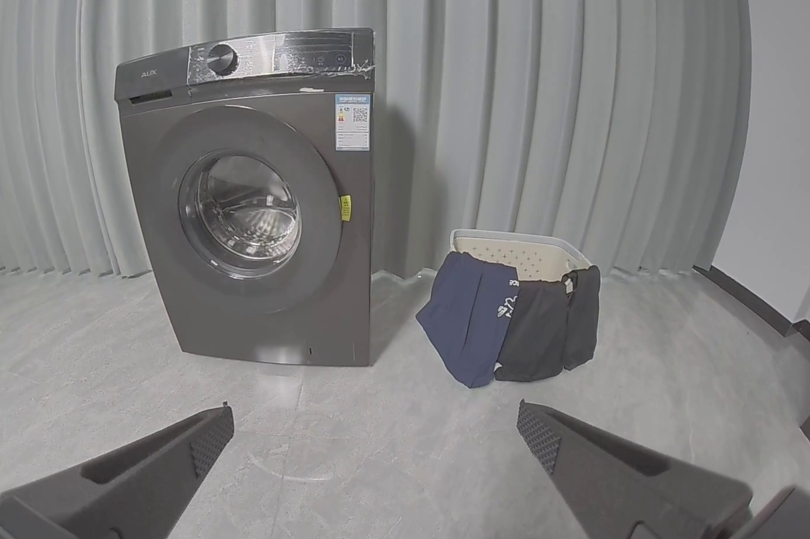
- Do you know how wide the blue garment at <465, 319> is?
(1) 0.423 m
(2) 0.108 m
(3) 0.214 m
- (3)
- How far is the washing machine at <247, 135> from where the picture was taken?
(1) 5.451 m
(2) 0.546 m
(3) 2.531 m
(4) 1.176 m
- (2)
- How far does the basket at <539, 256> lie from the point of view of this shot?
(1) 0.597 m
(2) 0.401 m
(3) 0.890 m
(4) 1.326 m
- (3)
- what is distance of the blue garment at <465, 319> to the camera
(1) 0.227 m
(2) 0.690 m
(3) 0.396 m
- (2)
